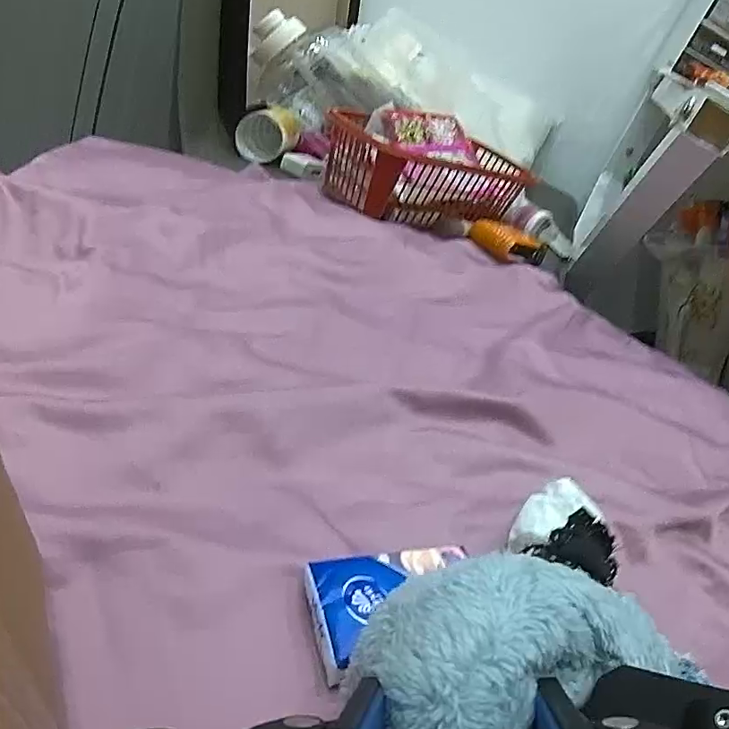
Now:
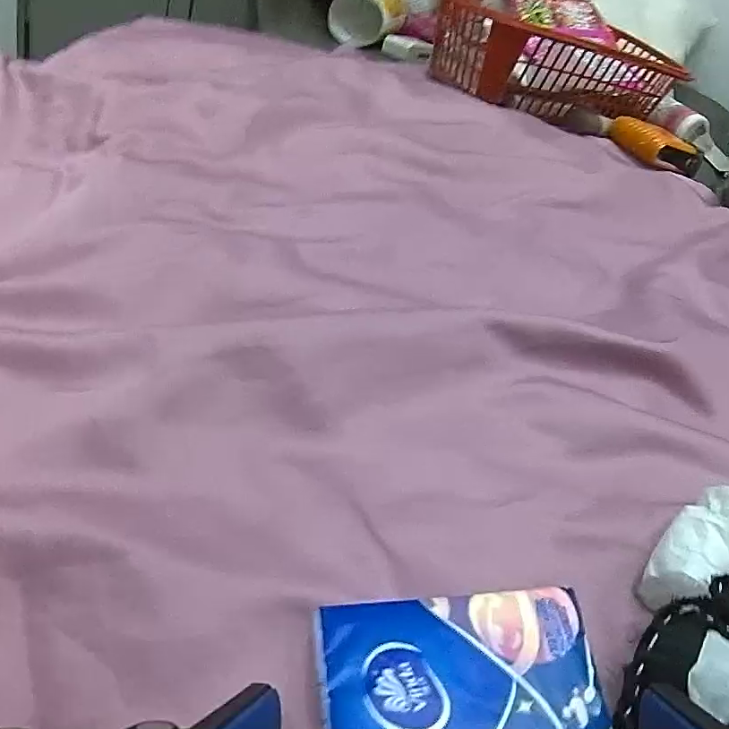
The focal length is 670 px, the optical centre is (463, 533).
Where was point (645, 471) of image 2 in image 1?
[505, 483]
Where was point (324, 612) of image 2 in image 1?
[312, 565]
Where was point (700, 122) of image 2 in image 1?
[545, 217]
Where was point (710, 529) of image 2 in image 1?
[547, 506]
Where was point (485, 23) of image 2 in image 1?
[371, 153]
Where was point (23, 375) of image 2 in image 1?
[68, 429]
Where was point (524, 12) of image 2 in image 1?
[400, 133]
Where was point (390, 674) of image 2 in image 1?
[359, 593]
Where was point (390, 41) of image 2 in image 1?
[288, 159]
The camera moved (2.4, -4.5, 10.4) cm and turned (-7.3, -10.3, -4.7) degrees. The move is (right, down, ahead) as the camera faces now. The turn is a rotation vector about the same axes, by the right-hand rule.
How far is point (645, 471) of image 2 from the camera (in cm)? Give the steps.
Same point in image 1: (505, 483)
Lens distortion: small
Without the rotation = (505, 483) rotated by (7.3, 10.3, 4.7) degrees = (638, 402)
Disparity in y = 402 - 471 = -69 px
Pixels from centre = 402 - 533 = -131 px
Depth = (focal length × move down - pixels from centre × move ahead) / disparity = (670 × (-4.5) - (-131) × 10.4) / (-69) = (-3015 - (-1362.4)) / (-69) = -1652.6 / (-69) = 24.0 cm
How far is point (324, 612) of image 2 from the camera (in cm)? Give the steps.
Same point in image 1: (312, 565)
Lens distortion: small
Without the rotation = (312, 565) rotated by (7.3, 10.3, 4.7) degrees = (436, 472)
Disparity in y = 472 - 612 = -140 px
Pixels from centre = 472 - 533 = -61 px
Depth = (focal length × move down - pixels from centre × move ahead) / disparity = (670 × (-4.5) - (-61) × 10.4) / (-140) = (-3015 - (-634.4)) / (-140) = -2380.6 / (-140) = 17.0 cm
